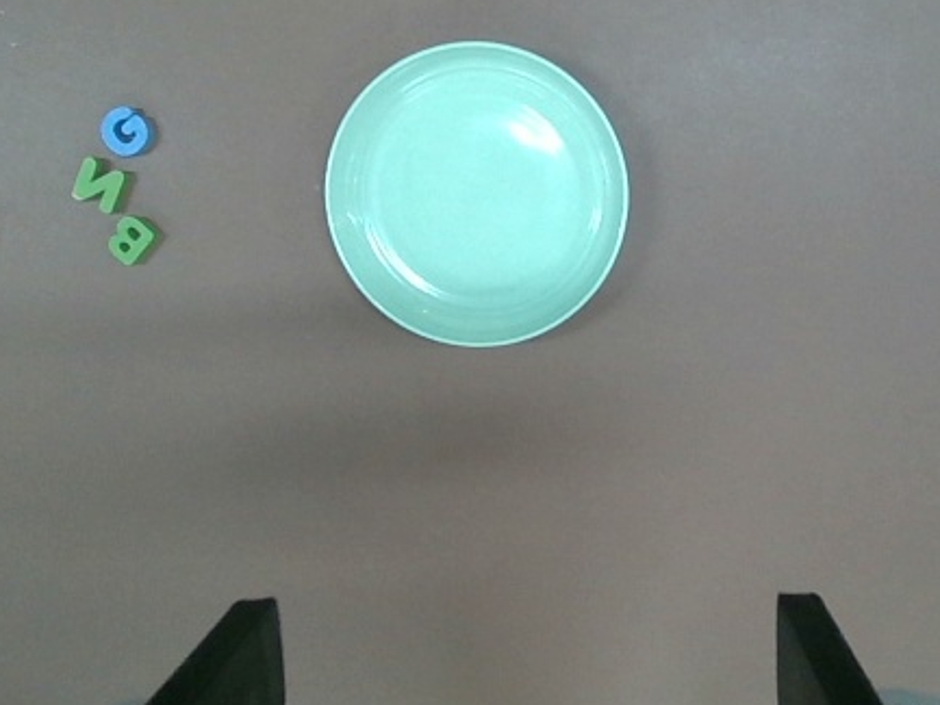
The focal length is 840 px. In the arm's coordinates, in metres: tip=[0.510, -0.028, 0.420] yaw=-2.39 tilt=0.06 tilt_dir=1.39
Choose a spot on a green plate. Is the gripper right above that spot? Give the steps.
Green plate: at (476, 181)
Spot straight below the gripper: (591, 299)
Error right in the picture ≈ -0.076 m
Error up in the picture ≈ 0.082 m
Picture right, in the arm's axes = (cos(yaw), sin(yaw)) = (cos(-2.39), sin(-2.39)) = (-0.731, -0.683)
Picture up, in the arm's axes = (-sin(yaw), cos(yaw)) = (0.683, -0.731)
Move = error right · picture right + error up · picture up = -0.076 · (-0.731, -0.683) + 0.082 · (0.683, -0.731) = (0.112, -0.008) m
Goal = tip + move = (0.510, -0.028) + (0.112, -0.008) = (0.622, -0.036) m
Distance to move = √(0.112² + (-0.008)²) = 0.112 m
Lined up (within 0.02 m)? 0.112 ≥ 0.02, so no
